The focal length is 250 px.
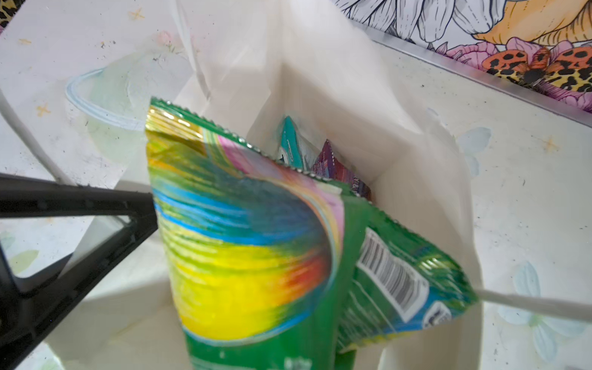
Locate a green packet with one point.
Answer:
(248, 259)

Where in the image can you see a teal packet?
[290,137]

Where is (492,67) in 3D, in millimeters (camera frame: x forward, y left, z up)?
(465, -322, 182)

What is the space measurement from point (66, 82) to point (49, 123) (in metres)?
0.071

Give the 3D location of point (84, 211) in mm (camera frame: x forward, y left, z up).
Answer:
(92, 84, -10)

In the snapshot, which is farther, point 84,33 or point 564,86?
point 564,86

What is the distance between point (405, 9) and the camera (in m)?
0.432

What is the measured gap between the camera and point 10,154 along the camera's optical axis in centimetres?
35.2

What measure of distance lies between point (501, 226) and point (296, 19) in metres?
0.409

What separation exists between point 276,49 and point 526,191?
0.438 meters

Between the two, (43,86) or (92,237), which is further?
(43,86)

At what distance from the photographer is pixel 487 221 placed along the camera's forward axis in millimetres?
393

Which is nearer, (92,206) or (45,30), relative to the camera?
(92,206)

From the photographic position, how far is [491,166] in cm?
41.4

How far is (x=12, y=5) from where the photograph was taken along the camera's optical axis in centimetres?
44.5

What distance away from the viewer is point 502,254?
1.259ft

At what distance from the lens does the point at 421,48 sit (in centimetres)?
47.1

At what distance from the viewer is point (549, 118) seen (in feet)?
1.447

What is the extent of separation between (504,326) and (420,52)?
0.406 m
